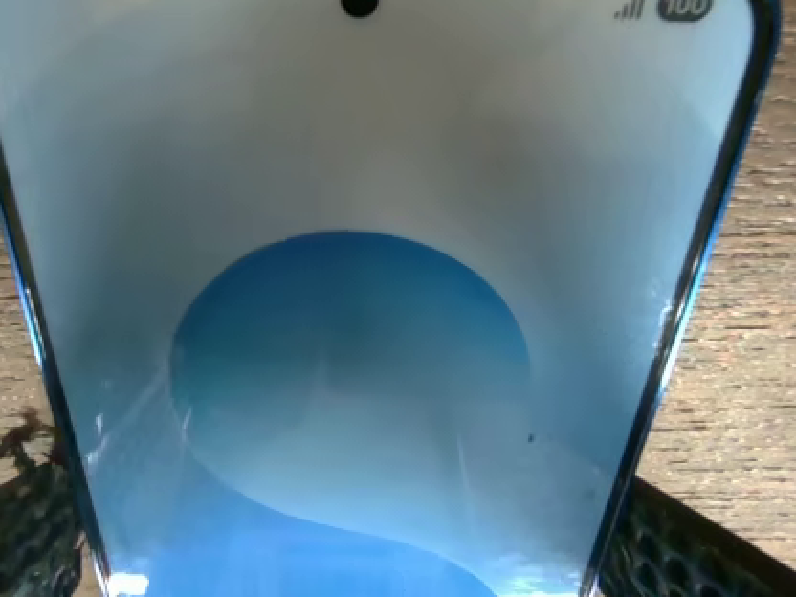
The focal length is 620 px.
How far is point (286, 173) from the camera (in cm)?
6.2
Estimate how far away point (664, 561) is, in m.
0.08
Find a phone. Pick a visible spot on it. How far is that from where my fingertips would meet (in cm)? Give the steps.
Where the fingertips would meet: at (343, 502), depth ≈ 9.5 cm
Phone: at (362, 150), depth ≈ 6.1 cm
Ahead = object depth - fingertip depth = 6.1 - 9.5 = -3.4 cm
Right of the fingertips ≈ 0.2 cm
Down from the fingertips ≈ -4.7 cm
Distance = √(ahead² + right² + down²) = √((-3.4)² + 0.2² + (-4.7)²) = 5.8 cm
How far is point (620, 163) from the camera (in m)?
0.06
